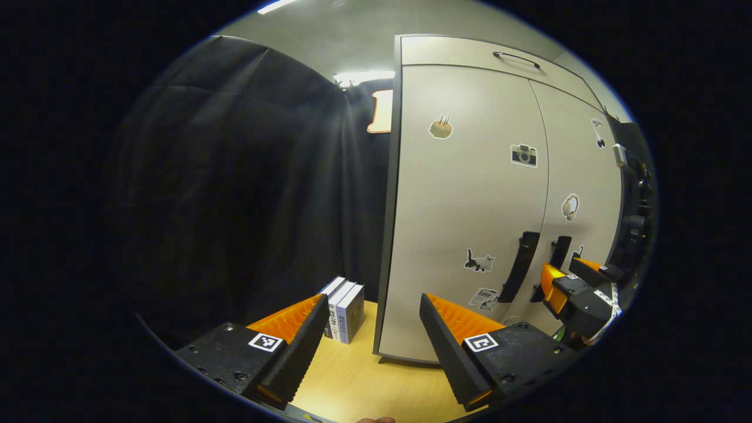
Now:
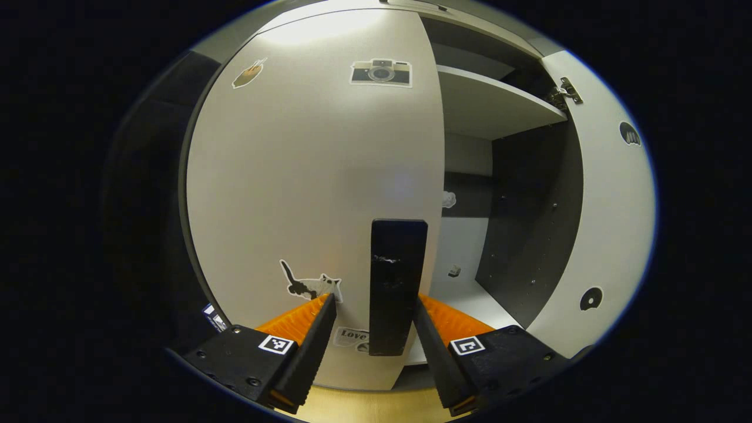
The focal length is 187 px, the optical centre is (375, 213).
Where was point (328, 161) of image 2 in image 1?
[502, 205]
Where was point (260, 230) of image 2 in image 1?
[462, 234]
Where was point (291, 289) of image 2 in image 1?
[466, 264]
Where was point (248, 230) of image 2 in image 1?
[453, 234]
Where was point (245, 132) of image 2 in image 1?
[455, 179]
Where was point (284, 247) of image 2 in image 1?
[474, 243]
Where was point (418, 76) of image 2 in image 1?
[538, 161]
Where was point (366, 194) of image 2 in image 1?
[515, 221]
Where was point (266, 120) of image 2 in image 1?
[469, 175]
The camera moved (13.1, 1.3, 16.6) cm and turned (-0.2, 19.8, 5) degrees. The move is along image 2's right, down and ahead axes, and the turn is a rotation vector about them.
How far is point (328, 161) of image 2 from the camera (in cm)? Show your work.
In image 1: (502, 205)
Lens distortion: too large to triangulate
Depth ≈ 12.3 cm
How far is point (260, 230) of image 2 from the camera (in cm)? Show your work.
In image 1: (462, 234)
Lens distortion: too large to triangulate
Depth ≈ 13.0 cm
